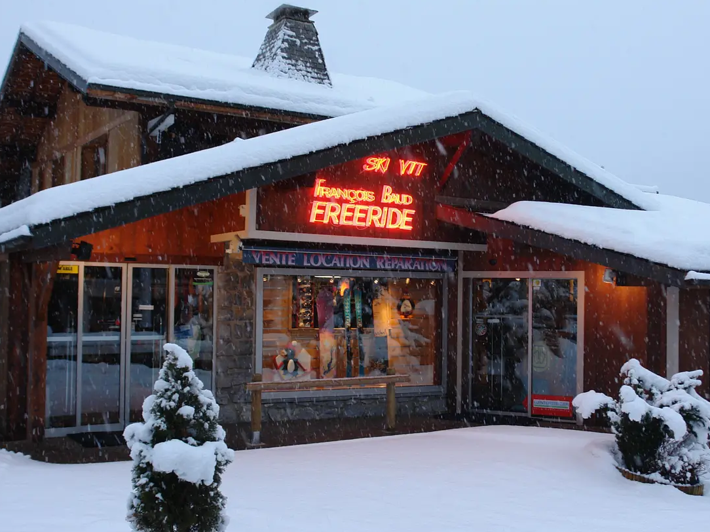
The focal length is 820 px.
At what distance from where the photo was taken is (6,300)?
10.2m

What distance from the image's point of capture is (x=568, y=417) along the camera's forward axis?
469 inches

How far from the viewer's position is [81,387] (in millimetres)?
11132

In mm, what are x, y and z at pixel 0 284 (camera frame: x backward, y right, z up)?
(-10492, -4394, -234)

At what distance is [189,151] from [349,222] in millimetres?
2854

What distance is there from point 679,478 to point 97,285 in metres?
7.66

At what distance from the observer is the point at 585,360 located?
11.7 m

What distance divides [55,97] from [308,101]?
5872 millimetres

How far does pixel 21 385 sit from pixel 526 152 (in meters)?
7.25

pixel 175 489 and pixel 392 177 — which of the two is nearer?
pixel 175 489

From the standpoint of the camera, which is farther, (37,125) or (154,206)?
(37,125)

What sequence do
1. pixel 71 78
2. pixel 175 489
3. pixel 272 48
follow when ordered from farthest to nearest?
1. pixel 272 48
2. pixel 71 78
3. pixel 175 489

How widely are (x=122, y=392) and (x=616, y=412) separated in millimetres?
6520

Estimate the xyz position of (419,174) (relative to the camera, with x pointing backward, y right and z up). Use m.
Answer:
(-12.20, 0.98, 1.38)

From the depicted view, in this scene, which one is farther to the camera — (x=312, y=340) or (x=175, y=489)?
(x=312, y=340)

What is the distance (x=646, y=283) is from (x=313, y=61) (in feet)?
25.6

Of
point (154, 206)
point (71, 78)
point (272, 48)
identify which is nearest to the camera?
point (154, 206)

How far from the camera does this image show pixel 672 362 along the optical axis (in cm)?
1076

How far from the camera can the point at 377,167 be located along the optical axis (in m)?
11.7

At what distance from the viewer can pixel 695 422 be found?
822cm

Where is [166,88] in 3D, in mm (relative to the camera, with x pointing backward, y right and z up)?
(-11671, -2637, 2504)

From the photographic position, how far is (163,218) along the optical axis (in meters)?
11.3

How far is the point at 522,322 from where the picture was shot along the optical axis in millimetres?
12355
